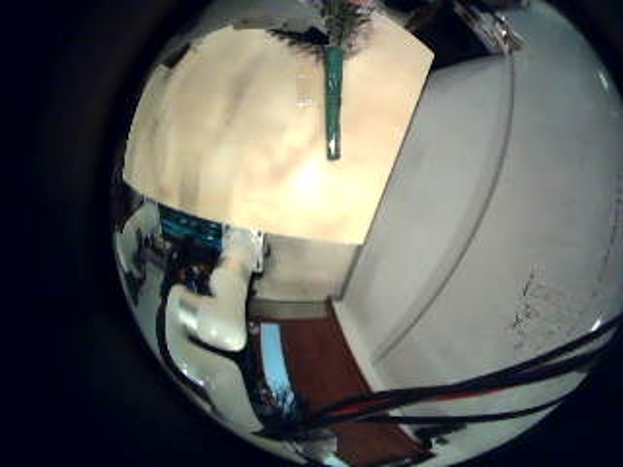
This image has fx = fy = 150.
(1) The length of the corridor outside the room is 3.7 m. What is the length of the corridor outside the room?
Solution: The corridor outside the room is 3.7 m long.
(2) How far back from the long stem at column 333, row 98 is the wall at column 487, row 215 along the optical axis?
Solution: 11.4 in
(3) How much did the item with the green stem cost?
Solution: The price of the item with the green stem cannot be determined from the photo.
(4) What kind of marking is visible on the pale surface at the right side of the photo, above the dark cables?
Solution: There is a patch of small, dark, irregular specks on the pale surface.
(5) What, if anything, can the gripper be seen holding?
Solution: The gripper cannot be seen holding anything in this photo.
(6) Tell me the distance from the viewpoint to the surface at column 497, row 288.
Solution: 16.9 in
